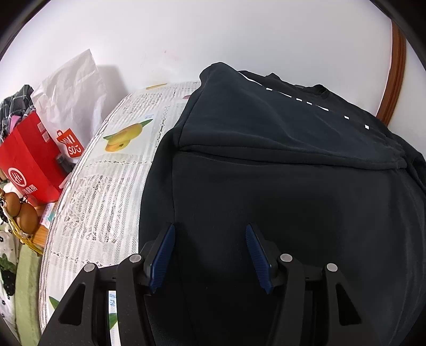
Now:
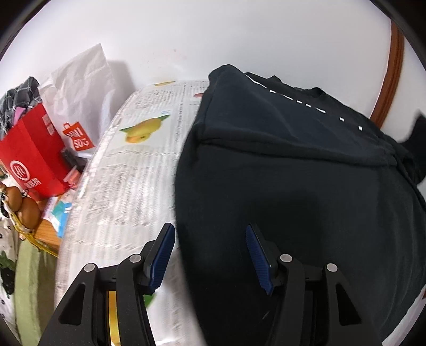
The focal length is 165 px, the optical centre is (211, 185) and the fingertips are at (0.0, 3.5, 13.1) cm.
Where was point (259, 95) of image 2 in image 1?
[253, 94]
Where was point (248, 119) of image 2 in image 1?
[235, 120]
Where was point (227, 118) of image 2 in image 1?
[212, 120]
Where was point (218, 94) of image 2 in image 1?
[205, 94]
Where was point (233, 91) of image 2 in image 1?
[222, 90]
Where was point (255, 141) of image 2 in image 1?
[244, 146]
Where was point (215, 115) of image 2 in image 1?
[198, 118]
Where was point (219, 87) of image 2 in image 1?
[208, 87]
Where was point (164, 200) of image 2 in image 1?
[134, 216]
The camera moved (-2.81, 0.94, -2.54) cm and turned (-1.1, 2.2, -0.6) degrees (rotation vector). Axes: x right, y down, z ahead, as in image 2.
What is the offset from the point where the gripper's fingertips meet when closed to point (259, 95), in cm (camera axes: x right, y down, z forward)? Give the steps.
Same point in image 1: (253, 94)
Lens distortion: too large to triangulate
Estimated depth ≈ 26.4 cm
Right of the camera ≈ 9.0 cm
Down from the camera ≈ -16.6 cm
From the fingertips = (right, down, depth) - fingertips = (9.0, -16.6, 26.4) - (0.0, 3.5, 13.1) = (9.0, -20.1, 13.3) cm
Between the fingers? no
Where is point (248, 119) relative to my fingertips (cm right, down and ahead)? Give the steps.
Same point in image 1: (235, 120)
Lens distortion: small
With the camera's turn undone = (235, 120) rotated by (1.1, -2.2, 0.6) degrees = (229, 117)
Shift in x = 229 - 248 = -19 px
Pixels from centre = 229 - 211 = 18 px
Depth = (focal length × move right - pixels from centre × move ahead) / shift = (165 × (-2.81) - 18 × (-2.54)) / (-19) = (-463.65 - (-45.72)) / (-19) = -417.93 / (-19) = 22.0 cm
Right of the camera ≈ 5.3 cm
Down from the camera ≈ -9.6 cm
From the fingertips = (right, down, depth) - fingertips = (5.3, -9.6, 22.0) - (0.0, 3.5, 13.1) = (5.3, -13.1, 8.9) cm
Between the fingers? no
